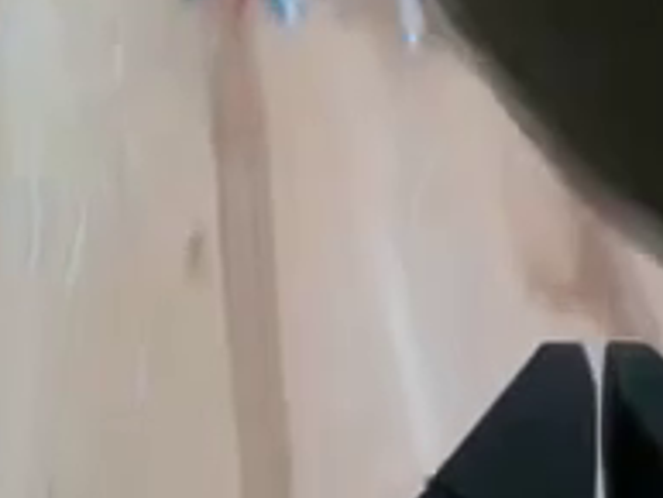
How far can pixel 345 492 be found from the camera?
0.253m

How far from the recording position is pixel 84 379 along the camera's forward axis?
0.249m

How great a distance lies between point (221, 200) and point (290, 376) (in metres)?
0.051

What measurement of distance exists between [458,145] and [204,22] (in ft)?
0.267

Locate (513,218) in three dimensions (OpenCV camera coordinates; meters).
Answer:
(0.053, -0.009, 0.321)

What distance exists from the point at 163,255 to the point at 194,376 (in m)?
0.032

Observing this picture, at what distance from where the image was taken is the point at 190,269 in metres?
0.274

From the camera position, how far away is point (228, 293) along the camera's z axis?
27.3 centimetres

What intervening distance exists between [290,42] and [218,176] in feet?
0.195

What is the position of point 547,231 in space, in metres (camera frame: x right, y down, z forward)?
(0.064, -0.005, 0.322)

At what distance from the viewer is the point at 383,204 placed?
12.06 inches

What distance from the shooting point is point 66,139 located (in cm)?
28.5

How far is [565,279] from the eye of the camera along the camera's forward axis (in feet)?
1.027

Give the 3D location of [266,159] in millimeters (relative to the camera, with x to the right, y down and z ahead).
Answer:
(-16, -24, 302)

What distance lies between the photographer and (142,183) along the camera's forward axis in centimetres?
28.4

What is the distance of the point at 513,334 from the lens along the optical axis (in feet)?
0.967
